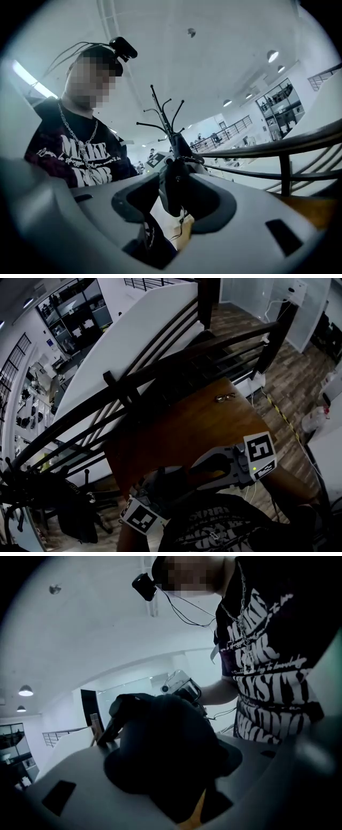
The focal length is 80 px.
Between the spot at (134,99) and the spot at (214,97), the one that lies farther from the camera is the spot at (214,97).
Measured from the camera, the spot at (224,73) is 2.8 metres away.
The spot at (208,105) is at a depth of 4.7 metres.
